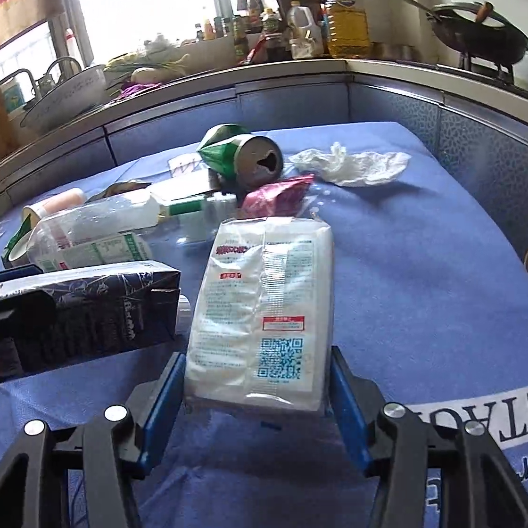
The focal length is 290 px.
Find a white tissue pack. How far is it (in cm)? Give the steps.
Location: (261, 312)
Opposite edges: (194, 308), (332, 319)
Span in pixels = sqrt((332 - 194)^2 + (319 - 308)^2) = 138 px
Real span ≈ 5.9 cm
Depth = focal length * real span / span in pixels = 290 * 5.9 / 138 = 12.4 cm
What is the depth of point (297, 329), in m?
0.109
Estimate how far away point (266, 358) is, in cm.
10.6
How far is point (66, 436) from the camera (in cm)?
6.7
